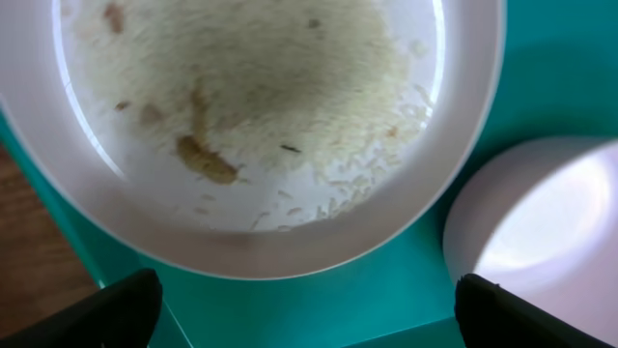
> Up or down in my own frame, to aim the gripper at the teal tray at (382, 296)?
Down
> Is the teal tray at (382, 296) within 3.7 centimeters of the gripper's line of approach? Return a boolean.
False
